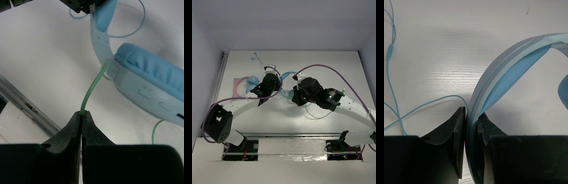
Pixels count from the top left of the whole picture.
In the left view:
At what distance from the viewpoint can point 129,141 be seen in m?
0.342

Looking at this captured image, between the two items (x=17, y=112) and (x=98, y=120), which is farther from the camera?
(x=17, y=112)

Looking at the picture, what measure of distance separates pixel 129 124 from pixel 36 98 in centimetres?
22.6

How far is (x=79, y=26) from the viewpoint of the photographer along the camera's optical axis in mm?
361

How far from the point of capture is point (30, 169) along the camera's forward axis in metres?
0.030

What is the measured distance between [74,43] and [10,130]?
271 mm

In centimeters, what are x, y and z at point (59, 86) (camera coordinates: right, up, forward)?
(-7.7, 1.2, 37.6)

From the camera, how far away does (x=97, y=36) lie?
226 mm

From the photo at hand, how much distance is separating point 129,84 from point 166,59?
19.8cm

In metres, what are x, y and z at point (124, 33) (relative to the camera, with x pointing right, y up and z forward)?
(0.068, 0.121, 0.339)

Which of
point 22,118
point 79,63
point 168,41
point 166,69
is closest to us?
point 166,69

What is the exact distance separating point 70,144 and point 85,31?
0.324 meters

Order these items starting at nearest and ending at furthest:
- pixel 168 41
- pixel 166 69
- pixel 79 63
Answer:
pixel 166 69
pixel 168 41
pixel 79 63

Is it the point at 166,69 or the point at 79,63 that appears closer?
the point at 166,69

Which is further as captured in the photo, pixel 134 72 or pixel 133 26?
pixel 133 26

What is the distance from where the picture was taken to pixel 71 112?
37.0 centimetres

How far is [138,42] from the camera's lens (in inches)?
13.11

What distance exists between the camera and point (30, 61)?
1.286 feet

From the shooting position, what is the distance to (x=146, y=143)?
33.4 centimetres

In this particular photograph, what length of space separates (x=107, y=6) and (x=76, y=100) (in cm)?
21.4

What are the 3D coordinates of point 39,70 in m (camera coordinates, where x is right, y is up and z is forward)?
(-0.126, 0.053, 0.386)

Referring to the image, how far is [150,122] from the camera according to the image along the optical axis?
0.331 meters
